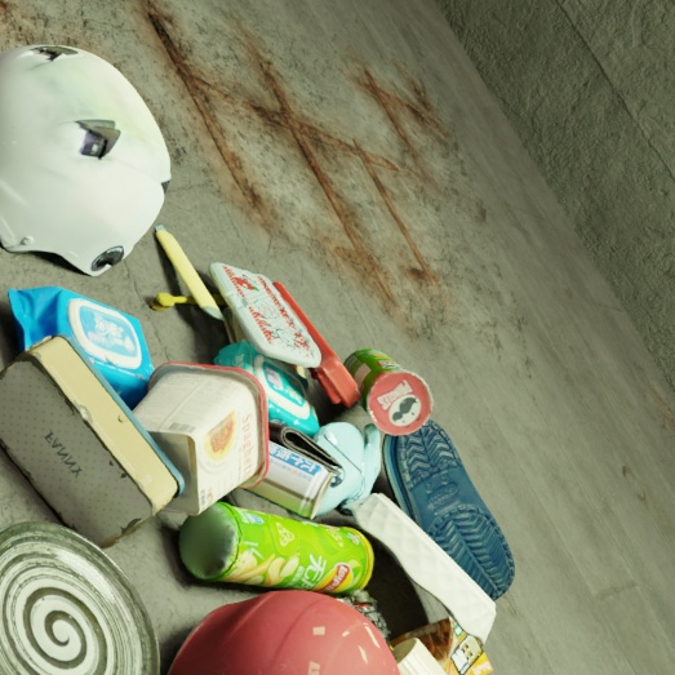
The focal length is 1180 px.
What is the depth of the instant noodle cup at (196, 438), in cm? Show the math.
Edge pixels: (195, 364), (195, 515)
Real size across the view: about 13.3 cm
Apparent size = 515 - 364 = 151 px
Depth = focal length * real size / apparent size = 1180 * 13.3 / 151 = 103.9 cm
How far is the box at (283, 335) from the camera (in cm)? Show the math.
Edge pixels: (227, 264), (336, 404)
Real size across the view: about 19.8 cm
Apparent size = sqrt((336 - 227)^2 + (404 - 264)^2) = 177 px
Depth = focal length * real size / apparent size = 1180 * 19.8 / 177 = 132.0 cm
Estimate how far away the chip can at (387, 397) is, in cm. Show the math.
Edge pixels: (361, 349), (416, 431)
Real size across the view: about 11.6 cm
Apparent size = sqrt((416 - 361)^2 + (431 - 349)^2) = 99 px
Depth = focal length * real size / apparent size = 1180 * 11.6 / 99 = 138.3 cm
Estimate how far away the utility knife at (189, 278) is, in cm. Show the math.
Edge pixels: (157, 225), (220, 320)
Real size across the view: about 12.6 cm
Apparent size = sqrt((220 - 157)^2 + (320 - 225)^2) = 114 px
Depth = focal length * real size / apparent size = 1180 * 12.6 / 114 = 130.4 cm
